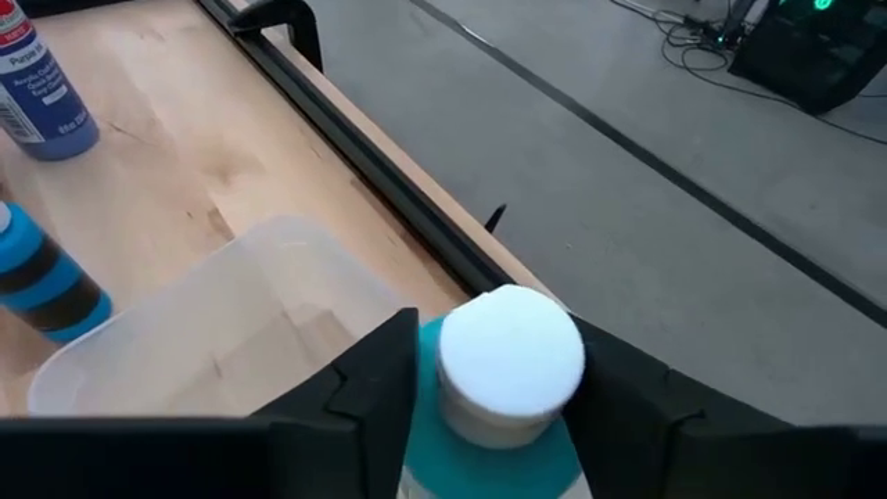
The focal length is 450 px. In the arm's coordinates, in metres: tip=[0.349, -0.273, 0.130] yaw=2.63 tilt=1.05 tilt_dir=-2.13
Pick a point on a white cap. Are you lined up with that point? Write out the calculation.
White cap: at (510, 354)
Going straight down, the gripper lands at: (487, 328)
Error right in the picture ≈ 0.001 m
Error up in the picture ≈ -0.016 m
Picture right, in the arm's axes = (cos(yaw), sin(yaw)) = (cos(2.63), sin(2.63)) = (-0.872, 0.490)
Picture up, in the arm's axes = (-sin(yaw), cos(yaw)) = (-0.490, -0.872)
Move = error right × picture right + error up × picture up = 0.001 × (-0.872, 0.490) + (-0.016) × (-0.490, -0.872) = (0.007, 0.014) m
Goal = tip + move = (0.349, -0.273) + (0.007, 0.014) = (0.356, -0.259) m
Distance to move = √(0.007² + 0.014²) = 0.016 m
Lined up (within 0.02 m)? 0.016 < 0.02, so yes
